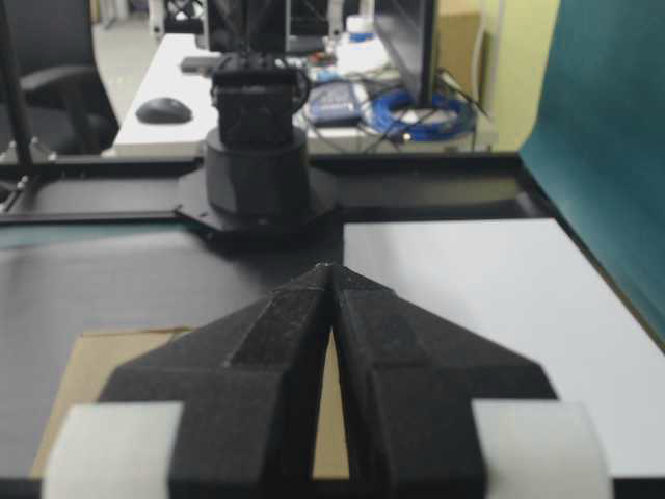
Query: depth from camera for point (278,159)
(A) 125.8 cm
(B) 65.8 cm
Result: (B)
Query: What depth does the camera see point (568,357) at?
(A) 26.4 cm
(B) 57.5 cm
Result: (B)
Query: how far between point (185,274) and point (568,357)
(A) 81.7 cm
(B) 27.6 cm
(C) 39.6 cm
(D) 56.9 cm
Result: (C)
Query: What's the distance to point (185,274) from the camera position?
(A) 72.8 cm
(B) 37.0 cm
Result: (A)
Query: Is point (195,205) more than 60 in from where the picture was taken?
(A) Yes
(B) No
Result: (B)
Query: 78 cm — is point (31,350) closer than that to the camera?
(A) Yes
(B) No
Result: (A)
